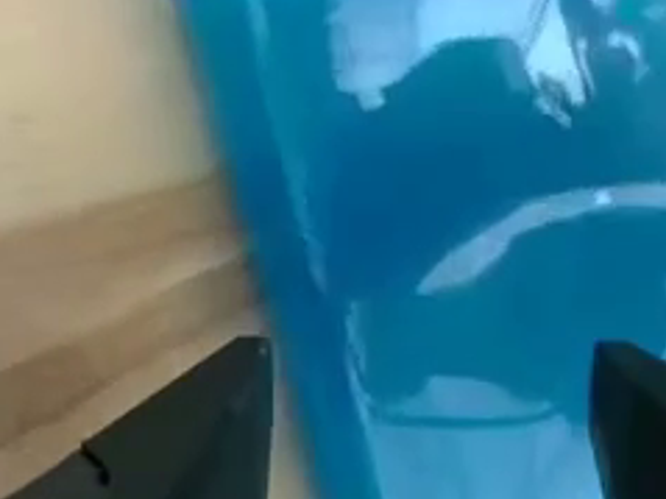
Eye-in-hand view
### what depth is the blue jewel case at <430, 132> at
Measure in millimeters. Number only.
143

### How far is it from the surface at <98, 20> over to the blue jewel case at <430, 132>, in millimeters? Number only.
55

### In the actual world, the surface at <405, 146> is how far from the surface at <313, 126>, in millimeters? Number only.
19

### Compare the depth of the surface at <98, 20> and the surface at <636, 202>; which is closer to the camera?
surface at <98, 20>

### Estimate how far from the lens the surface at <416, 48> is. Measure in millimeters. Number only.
141

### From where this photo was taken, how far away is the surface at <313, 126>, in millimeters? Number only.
126

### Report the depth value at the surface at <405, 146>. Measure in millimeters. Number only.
139

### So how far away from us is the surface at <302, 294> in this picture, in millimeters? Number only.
127

